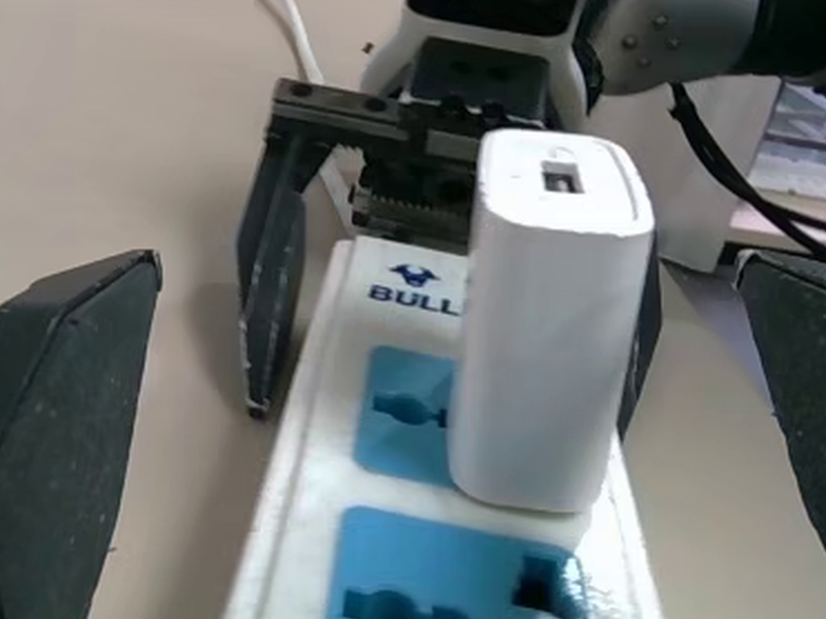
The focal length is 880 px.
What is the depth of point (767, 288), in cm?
10.0
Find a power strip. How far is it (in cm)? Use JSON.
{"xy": [401, 611], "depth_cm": 11.7}
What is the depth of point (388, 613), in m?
0.117
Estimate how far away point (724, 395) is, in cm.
24.8
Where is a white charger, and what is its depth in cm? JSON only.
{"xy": [562, 234], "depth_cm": 11.2}
